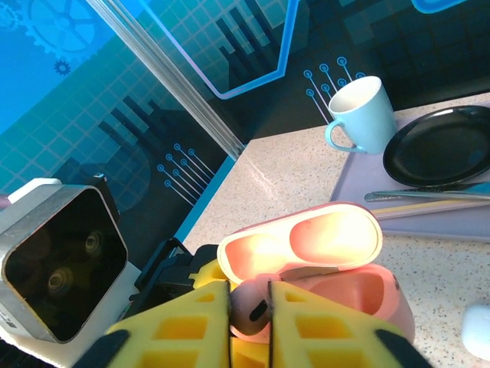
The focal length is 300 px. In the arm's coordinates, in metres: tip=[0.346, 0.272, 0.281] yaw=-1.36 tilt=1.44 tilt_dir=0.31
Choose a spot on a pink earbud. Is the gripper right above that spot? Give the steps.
Pink earbud: at (246, 310)
Going straight down, the gripper lands at: (250, 298)
Error right in the image: about 0.002 m
Error up in the image: about -0.008 m
Image right, in the arm's axes = (cos(yaw), sin(yaw)) = (cos(-1.36), sin(-1.36)) = (0.209, -0.978)
Image up, in the arm's axes = (-sin(yaw), cos(yaw)) = (0.978, 0.209)
Move = error right * image right + error up * image up = 0.002 * (0.209, -0.978) + (-0.008) * (0.978, 0.209) = (-0.007, -0.004) m
New position = tip + move = (0.346, 0.272) + (-0.007, -0.004) = (0.339, 0.268) m
Length of the move = sqrt((-0.007)^2 + (-0.004)^2) = 0.008 m
Lined up (within 0.02 m)? 0.008 < 0.02, so yes
